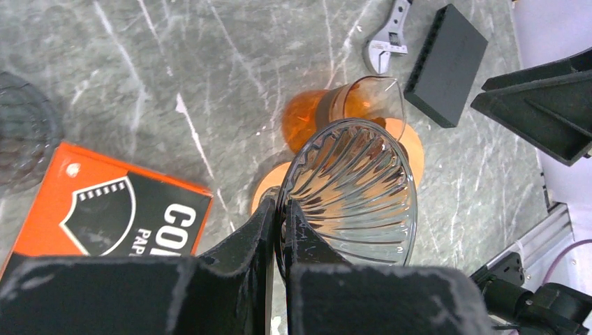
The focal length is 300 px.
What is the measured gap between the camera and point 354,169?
0.573 feet

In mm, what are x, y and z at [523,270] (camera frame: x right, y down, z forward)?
(454, 200, 591)

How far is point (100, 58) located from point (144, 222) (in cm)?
17.0

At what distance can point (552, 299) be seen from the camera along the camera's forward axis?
17.10 inches

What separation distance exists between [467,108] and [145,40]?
49.2 centimetres

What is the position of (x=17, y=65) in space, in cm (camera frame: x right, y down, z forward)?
(-25.3, -9.4, 27.2)

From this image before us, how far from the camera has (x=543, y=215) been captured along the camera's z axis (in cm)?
61.7

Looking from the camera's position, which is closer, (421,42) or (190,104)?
(190,104)

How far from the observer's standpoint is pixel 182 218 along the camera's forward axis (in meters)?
0.284

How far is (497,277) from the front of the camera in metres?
0.541

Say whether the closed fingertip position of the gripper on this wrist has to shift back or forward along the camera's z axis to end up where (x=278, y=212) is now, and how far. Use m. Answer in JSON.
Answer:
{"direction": "back", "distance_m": 0.022}

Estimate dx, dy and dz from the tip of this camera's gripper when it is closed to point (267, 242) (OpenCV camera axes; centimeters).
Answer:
(-0.2, 0.4, -5.9)

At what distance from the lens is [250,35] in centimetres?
35.6

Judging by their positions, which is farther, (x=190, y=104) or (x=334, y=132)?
(x=190, y=104)

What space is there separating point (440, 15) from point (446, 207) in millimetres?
304

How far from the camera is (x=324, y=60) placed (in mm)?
397

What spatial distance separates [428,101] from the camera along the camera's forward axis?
44.0 cm

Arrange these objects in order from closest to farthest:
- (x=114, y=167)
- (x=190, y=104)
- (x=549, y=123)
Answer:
(x=549, y=123) → (x=114, y=167) → (x=190, y=104)

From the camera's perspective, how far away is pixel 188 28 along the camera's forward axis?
1.077 ft

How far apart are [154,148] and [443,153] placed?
0.429m

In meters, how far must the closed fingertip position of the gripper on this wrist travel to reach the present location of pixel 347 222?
0.048

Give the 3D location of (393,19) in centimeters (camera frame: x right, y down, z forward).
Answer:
(14.0, -21.4, 42.6)

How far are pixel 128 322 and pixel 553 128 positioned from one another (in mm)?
285

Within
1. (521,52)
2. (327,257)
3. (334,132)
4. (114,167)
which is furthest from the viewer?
(521,52)

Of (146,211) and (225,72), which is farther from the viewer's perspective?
(225,72)

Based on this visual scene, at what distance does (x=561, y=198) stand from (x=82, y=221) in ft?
2.801

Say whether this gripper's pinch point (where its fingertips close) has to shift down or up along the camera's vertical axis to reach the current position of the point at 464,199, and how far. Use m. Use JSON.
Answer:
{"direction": "down", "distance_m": 0.035}
